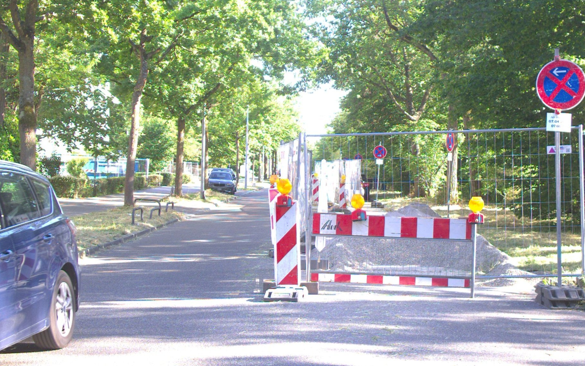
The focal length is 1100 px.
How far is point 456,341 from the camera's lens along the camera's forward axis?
10.1 metres

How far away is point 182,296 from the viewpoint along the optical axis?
45.3 feet

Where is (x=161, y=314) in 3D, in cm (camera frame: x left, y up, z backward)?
(145, -145, -1216)

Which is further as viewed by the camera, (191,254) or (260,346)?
(191,254)

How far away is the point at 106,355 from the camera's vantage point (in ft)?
30.6

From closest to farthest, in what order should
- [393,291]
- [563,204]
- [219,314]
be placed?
1. [219,314]
2. [393,291]
3. [563,204]

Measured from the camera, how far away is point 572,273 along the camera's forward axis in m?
15.3

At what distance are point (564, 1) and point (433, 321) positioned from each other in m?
9.91

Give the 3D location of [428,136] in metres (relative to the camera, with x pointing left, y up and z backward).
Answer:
(-6.23, 2.14, -50.32)

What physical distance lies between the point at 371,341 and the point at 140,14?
16220 millimetres

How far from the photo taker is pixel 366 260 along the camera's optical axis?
18.1 metres

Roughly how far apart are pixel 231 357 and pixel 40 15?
15.9 metres

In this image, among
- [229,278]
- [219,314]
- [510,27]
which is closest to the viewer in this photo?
[219,314]

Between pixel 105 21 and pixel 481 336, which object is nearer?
pixel 481 336

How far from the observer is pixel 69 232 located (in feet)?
31.3

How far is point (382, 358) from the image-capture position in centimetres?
897

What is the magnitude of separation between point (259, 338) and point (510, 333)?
250 centimetres

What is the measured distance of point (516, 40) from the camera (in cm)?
2338

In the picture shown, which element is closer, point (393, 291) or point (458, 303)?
point (458, 303)

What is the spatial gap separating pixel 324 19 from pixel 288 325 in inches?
1642

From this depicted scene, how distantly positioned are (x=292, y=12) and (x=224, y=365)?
31442 millimetres

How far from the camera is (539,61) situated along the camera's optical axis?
22.0m

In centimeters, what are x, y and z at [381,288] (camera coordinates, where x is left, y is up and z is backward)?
(-117, -138, -1446)
